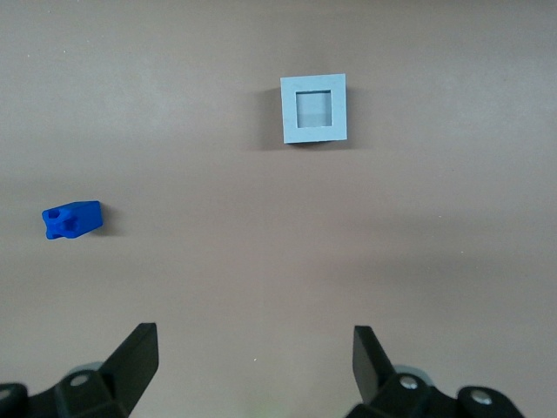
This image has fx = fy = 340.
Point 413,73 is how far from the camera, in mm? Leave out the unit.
536
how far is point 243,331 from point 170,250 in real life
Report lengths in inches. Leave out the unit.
7.8
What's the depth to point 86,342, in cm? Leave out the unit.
62.4
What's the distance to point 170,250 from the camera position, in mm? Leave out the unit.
592
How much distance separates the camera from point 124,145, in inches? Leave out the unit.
22.1
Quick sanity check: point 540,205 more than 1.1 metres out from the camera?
no
